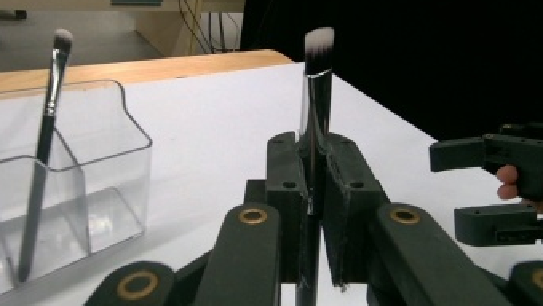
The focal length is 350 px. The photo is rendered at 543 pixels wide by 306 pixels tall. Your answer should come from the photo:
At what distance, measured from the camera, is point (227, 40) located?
201.1cm

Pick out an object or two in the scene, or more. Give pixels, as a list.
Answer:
- black makeup brush (317, 94)

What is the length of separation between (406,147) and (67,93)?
40.6 centimetres

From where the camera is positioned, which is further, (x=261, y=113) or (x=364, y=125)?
(x=364, y=125)

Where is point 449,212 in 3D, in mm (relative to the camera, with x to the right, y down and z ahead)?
(194, 65, 378)

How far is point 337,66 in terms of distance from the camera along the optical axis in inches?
54.95

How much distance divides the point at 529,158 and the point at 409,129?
27.6 cm

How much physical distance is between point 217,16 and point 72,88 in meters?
1.737

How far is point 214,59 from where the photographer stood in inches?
23.24

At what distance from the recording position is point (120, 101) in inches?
9.18

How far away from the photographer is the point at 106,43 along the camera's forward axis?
1801mm

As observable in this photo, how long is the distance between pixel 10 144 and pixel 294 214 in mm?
207

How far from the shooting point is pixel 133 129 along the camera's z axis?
9.01 inches

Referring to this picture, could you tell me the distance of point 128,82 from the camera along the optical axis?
18.33 inches

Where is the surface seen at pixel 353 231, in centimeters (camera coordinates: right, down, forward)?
(1.9, 1.8, 8.1)

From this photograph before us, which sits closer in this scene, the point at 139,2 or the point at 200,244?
the point at 200,244

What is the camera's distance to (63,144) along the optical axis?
0.667ft

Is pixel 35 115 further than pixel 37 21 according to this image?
No
